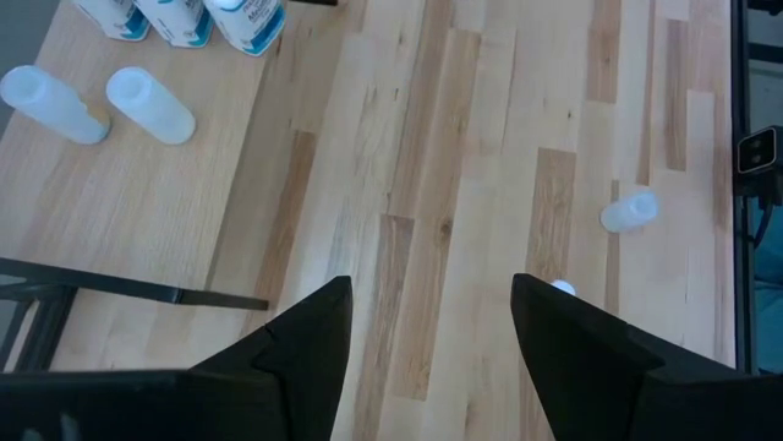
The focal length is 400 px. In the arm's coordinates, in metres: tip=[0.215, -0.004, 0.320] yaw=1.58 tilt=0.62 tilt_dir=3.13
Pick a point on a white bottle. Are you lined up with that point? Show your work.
White bottle: at (37, 93)
Going straight down, the gripper lands at: (401, 325)
Offset right in the picture ≈ -0.251 m
Offset up in the picture ≈ 0.145 m
Picture right, in the arm's axes = (cos(yaw), sin(yaw)) = (cos(1.58), sin(1.58)) = (-0.009, 1.000)
Picture up, in the arm's axes = (-sin(yaw), cos(yaw)) = (-1.000, -0.009)
Move = offset right × picture right + offset up × picture up = -0.251 × (-0.009, 1.000) + 0.145 × (-1.000, -0.009) = (-0.143, -0.252) m
Target = tip + move = (0.215, -0.004) + (-0.143, -0.252) = (0.072, -0.256) m
Length of the move = √((-0.143)² + (-0.252)²) = 0.290 m
Lined up (within 0.02 m)? 0.290 ≥ 0.02, so no
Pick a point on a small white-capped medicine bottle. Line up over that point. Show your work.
Small white-capped medicine bottle: at (631, 212)
Going straight down, the gripper lands at: (401, 325)
Offset right in the picture ≈ 0.234 m
Offset up in the picture ≈ 0.109 m
Picture right, in the arm's axes = (cos(yaw), sin(yaw)) = (cos(1.58), sin(1.58)) = (-0.009, 1.000)
Picture up, in the arm's axes = (-sin(yaw), cos(yaw)) = (-1.000, -0.009)
Move = offset right × picture right + offset up × picture up = 0.234 × (-0.009, 1.000) + 0.109 × (-1.000, -0.009) = (-0.111, 0.233) m
Target = tip + move = (0.215, -0.004) + (-0.111, 0.233) = (0.104, 0.229) m
Length of the move = √((-0.111)² + 0.233²) = 0.258 m
Lined up to begin with (within 0.02 m)? 0.258 ≥ 0.02, so no
